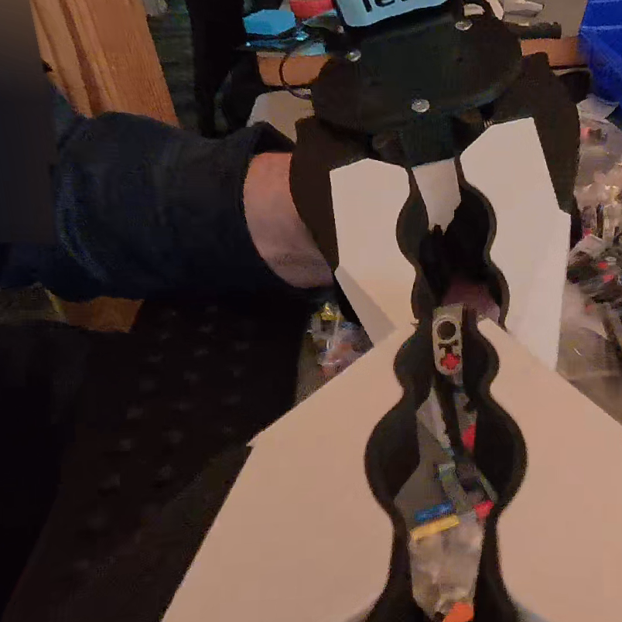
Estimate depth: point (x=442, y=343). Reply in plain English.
From the viewpoint of this photo, point (x=442, y=343) is 13.8 centimetres away.
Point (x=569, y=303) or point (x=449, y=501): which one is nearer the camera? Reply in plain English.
Comparing how far point (x=569, y=303) and point (x=449, y=501) are from the camera, the nearer is point (x=449, y=501).
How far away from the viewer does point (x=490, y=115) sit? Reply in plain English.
The depth of point (x=490, y=115) is 20.7 centimetres.
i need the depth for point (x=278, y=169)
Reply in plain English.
In camera coordinates, point (x=278, y=169) has a depth of 34.2 centimetres.
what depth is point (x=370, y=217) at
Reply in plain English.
Relative to the camera, point (x=370, y=217) sits at a depth of 19.0 centimetres.
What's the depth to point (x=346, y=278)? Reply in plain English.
From the lens, point (x=346, y=278) is about 18.1 centimetres away.
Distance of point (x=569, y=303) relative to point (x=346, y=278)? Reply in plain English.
The direct distance between point (x=346, y=278) and point (x=569, y=303) works out to 22.5 centimetres.
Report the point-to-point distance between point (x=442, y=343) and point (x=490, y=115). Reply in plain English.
The 3D distance between point (x=442, y=343) and point (x=490, y=115) comes to 10.4 centimetres.
